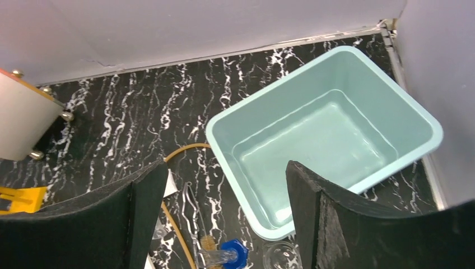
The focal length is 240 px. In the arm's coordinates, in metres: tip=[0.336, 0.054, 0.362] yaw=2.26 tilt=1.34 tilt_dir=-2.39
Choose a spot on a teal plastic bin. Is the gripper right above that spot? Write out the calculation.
Teal plastic bin: pixel (334, 119)
Spot straight below the gripper: (277, 226)
Offset right in the image: about 0.134 m
Offset up in the image: about 0.205 m
Image right, in the arm's axes = (cos(yaw), sin(yaw)) = (cos(2.26), sin(2.26)) = (-0.636, 0.772)
Image up, in the arm's axes = (-sin(yaw), cos(yaw)) = (-0.772, -0.636)
Move = offset right * image right + offset up * image up = 0.134 * (-0.636, 0.772) + 0.205 * (-0.772, -0.636) = (-0.243, -0.027) m
New position = tip + move = (0.336, 0.054) + (-0.243, -0.027) = (0.093, 0.027) m
Length of the move = sqrt((-0.243)^2 + (-0.027)^2) = 0.244 m
Lined up (within 0.02 m)? 0.244 >= 0.02, so no
